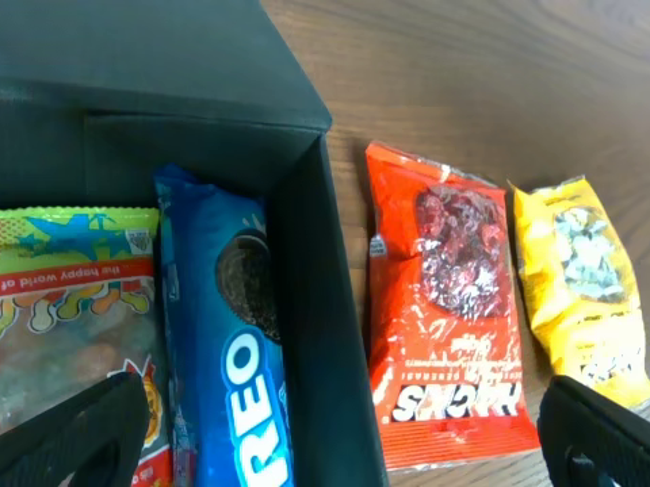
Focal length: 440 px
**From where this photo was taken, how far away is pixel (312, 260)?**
~6.6 inches

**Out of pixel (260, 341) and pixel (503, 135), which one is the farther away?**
pixel (503, 135)

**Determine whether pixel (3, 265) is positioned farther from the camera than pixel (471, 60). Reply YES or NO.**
NO

